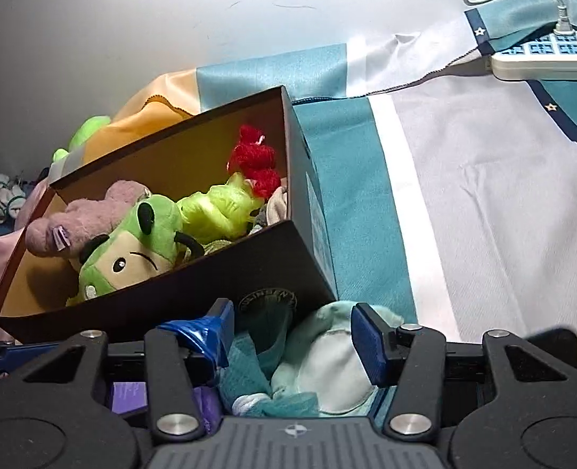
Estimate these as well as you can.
Give a pixel on a white power strip, and its distance along the optical axis in centimeters. -> (551, 59), 37.9 cm
Find which of the spot at (130, 230) and the spot at (344, 12) lies farther from the camera. -> The spot at (344, 12) is the more distant one.
Which is farther from the spot the photo was taken from, the spot at (395, 336) or the spot at (347, 148)? -> The spot at (347, 148), it's more distant.
